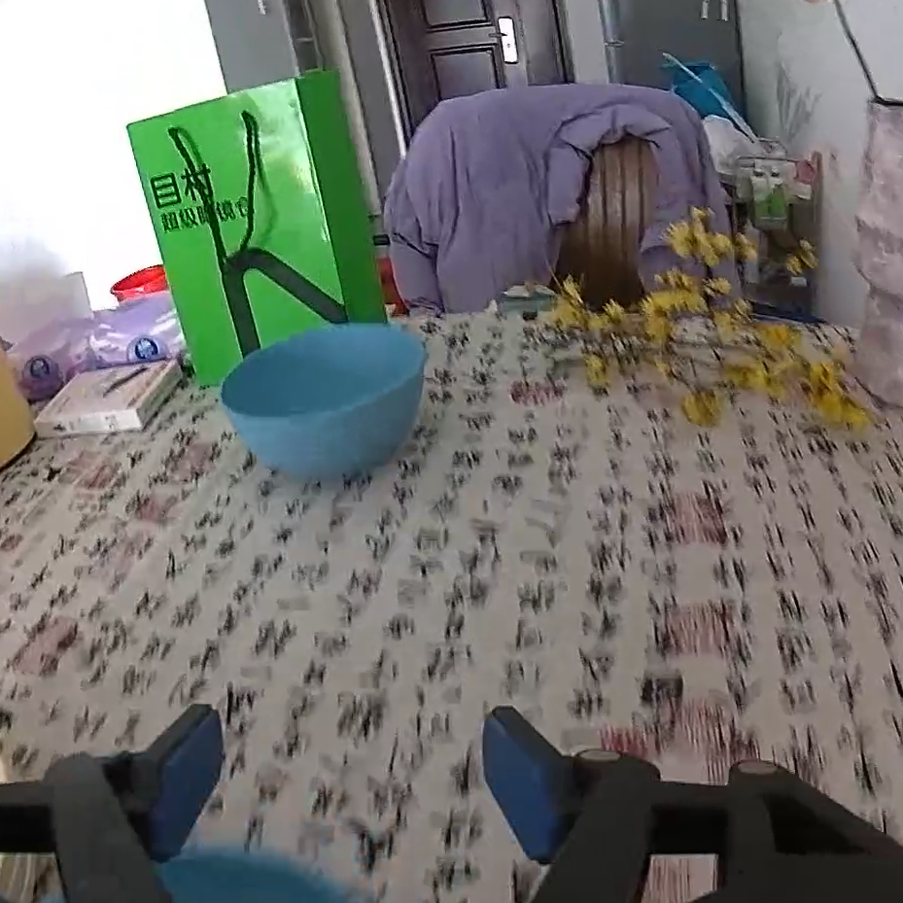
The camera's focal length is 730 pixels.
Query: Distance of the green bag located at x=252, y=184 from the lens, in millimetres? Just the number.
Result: 548
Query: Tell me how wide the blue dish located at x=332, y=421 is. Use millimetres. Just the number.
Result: 130
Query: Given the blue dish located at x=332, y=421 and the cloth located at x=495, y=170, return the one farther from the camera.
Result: cloth
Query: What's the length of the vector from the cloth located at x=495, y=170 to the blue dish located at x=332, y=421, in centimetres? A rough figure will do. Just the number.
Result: 88
